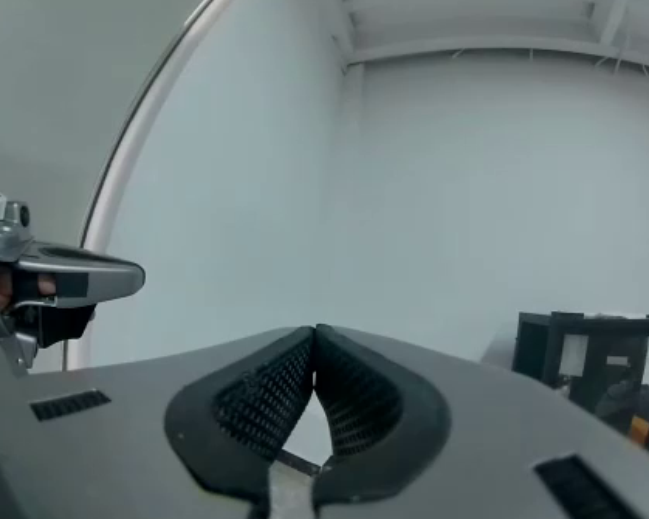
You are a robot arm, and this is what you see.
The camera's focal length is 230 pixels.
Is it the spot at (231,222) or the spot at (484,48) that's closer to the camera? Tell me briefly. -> The spot at (231,222) is in front.
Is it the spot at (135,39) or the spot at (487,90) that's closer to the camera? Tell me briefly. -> The spot at (135,39) is in front.
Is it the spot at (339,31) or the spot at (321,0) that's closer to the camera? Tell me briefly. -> The spot at (321,0) is in front.
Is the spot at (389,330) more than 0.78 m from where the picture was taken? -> Yep.
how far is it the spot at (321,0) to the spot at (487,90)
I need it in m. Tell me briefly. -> Straight line: 1.42 m.
